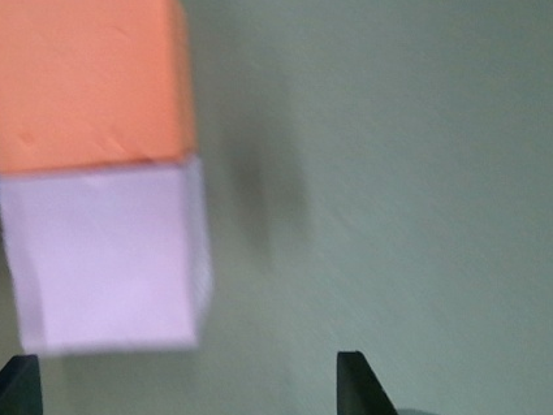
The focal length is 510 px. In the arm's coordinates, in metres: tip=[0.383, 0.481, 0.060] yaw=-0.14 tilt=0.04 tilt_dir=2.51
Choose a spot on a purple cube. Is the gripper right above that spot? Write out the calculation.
Purple cube: pixel (106, 263)
Where the gripper would land: (203, 296)
Offset right in the picture ~ -0.027 m
Offset up in the picture ~ 0.032 m
Picture right, in the arm's axes = (cos(yaw), sin(yaw)) = (cos(-0.14), sin(-0.14)) = (0.990, -0.140)
Picture up, in the arm's axes = (-sin(yaw), cos(yaw)) = (0.140, 0.990)
Move = offset right * picture right + offset up * picture up = -0.027 * (0.990, -0.140) + 0.032 * (0.140, 0.990) = (-0.022, 0.035) m
Target = tip + move = (0.383, 0.481) + (-0.022, 0.035) = (0.361, 0.516) m
Length of the move = sqrt((-0.022)**2 + 0.035**2) = 0.041 m
Lined up (within 0.02 m)? 0.041 >= 0.02, so no
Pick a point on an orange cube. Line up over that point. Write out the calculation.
Orange cube: pixel (83, 78)
Where the gripper would land: (203, 296)
Offset right in the picture ~ -0.032 m
Offset up in the picture ~ 0.091 m
Picture right, in the arm's axes = (cos(yaw), sin(yaw)) = (cos(-0.14), sin(-0.14)) = (0.990, -0.140)
Picture up, in the arm's axes = (-sin(yaw), cos(yaw)) = (0.140, 0.990)
Move = offset right * picture right + offset up * picture up = -0.032 * (0.990, -0.140) + 0.091 * (0.140, 0.990) = (-0.019, 0.095) m
Target = tip + move = (0.383, 0.481) + (-0.019, 0.095) = (0.364, 0.576) m
Length of the move = sqrt((-0.019)**2 + 0.095**2) = 0.097 m
Lined up before the move (within 0.02 m)? 0.097 >= 0.02, so no
